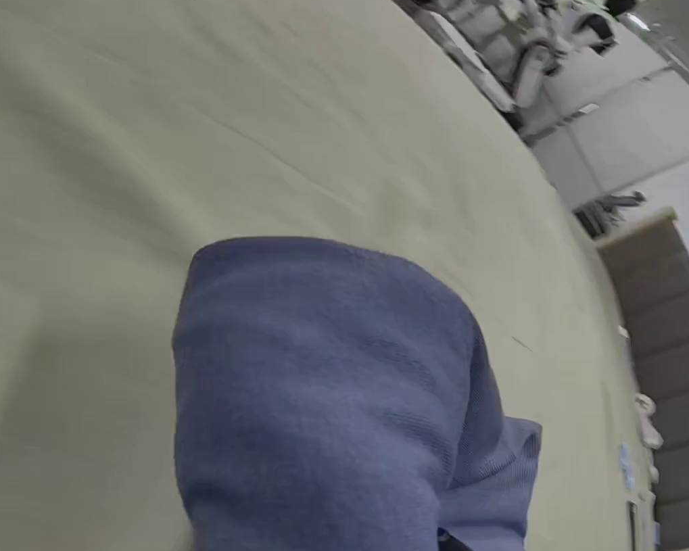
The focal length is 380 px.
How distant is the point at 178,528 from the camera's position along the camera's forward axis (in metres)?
0.098

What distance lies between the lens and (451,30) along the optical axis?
1.344 meters

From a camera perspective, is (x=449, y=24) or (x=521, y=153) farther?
(x=449, y=24)

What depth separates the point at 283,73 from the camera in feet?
0.868

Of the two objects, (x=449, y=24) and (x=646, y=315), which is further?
(x=449, y=24)

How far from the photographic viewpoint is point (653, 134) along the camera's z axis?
231.6 cm

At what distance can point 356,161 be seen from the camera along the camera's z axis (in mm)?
273

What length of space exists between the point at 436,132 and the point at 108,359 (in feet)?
1.398

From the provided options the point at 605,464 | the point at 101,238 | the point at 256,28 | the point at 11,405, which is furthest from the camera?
the point at 605,464

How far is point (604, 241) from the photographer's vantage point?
131.7 centimetres

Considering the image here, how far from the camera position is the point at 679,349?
0.920 m

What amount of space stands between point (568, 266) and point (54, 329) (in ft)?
2.718

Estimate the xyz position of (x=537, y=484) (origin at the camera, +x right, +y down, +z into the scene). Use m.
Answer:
(0.171, 0.174, 0.271)

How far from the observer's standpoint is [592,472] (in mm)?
400

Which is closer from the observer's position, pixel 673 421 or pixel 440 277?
pixel 440 277

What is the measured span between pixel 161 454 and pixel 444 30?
1587 mm

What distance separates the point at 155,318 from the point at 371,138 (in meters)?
0.236

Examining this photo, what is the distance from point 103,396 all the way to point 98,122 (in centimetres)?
12.1

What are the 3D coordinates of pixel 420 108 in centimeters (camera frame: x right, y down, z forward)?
(9.1, -20.7, 44.4)

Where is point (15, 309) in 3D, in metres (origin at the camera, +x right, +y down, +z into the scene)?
(-0.105, 0.005, 0.094)

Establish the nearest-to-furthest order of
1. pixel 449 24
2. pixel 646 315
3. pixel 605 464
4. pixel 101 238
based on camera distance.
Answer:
pixel 101 238 < pixel 605 464 < pixel 646 315 < pixel 449 24

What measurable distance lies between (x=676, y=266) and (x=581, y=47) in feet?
5.585

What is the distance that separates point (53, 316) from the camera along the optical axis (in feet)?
0.335
